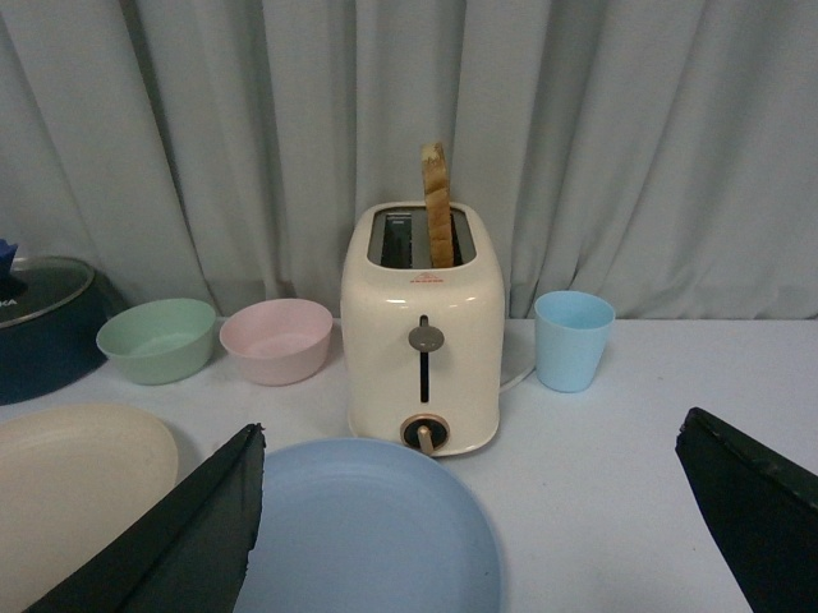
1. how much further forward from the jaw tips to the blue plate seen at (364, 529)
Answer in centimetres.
16.5 centimetres
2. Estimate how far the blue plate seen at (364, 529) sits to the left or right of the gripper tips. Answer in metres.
0.041 metres to the left
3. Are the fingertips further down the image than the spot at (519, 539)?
no
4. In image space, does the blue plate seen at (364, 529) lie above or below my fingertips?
below
